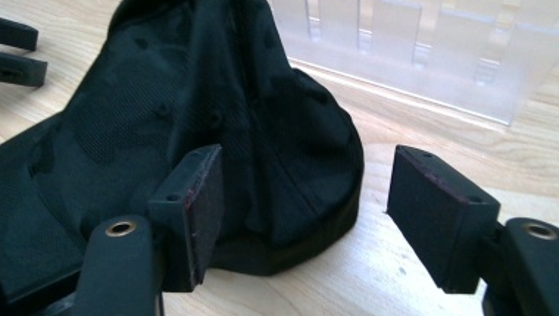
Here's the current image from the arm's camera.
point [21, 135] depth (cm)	23
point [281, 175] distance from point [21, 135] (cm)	21
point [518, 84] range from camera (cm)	18
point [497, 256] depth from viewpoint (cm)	7
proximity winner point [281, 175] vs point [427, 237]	point [427, 237]
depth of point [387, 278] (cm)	16
